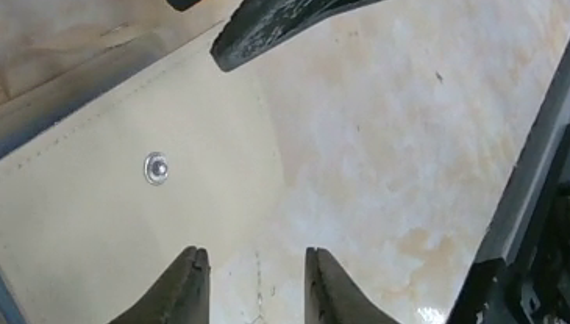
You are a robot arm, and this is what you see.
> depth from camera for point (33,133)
7.6 in
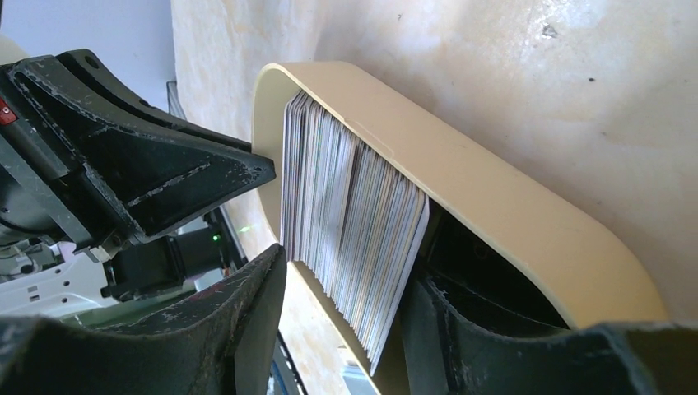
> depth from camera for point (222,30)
12.8 in
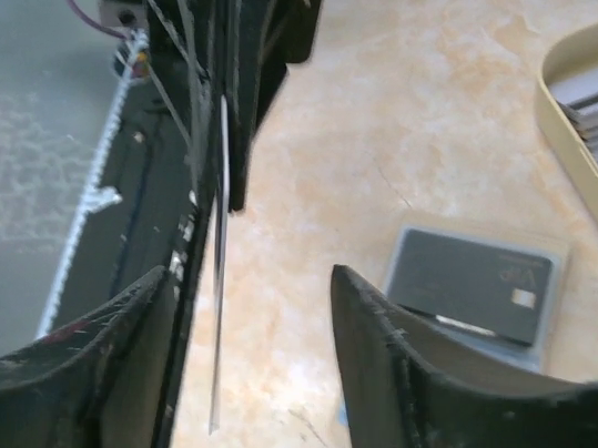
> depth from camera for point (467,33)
15.8 in
